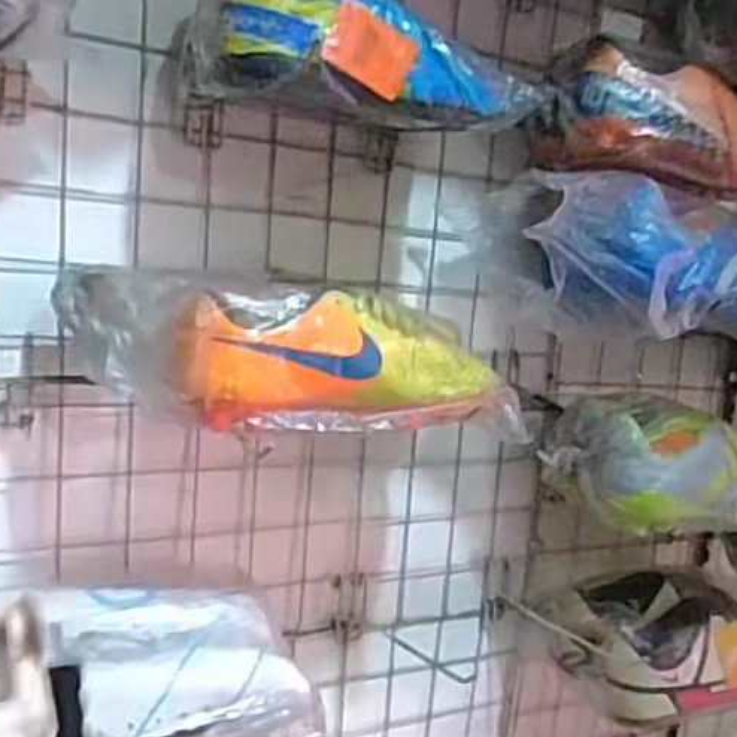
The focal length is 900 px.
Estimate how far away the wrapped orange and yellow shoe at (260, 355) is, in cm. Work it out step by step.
Opposite edges: (75, 346), (488, 364)
Real size across the view ≈ 27.8 cm
Size in the image = sqrt((488 - 75)^2 + (364 - 346)^2) = 413 px
Depth = focal length * real size / size in the image = 900 * 27.8 / 413 = 60.6 cm
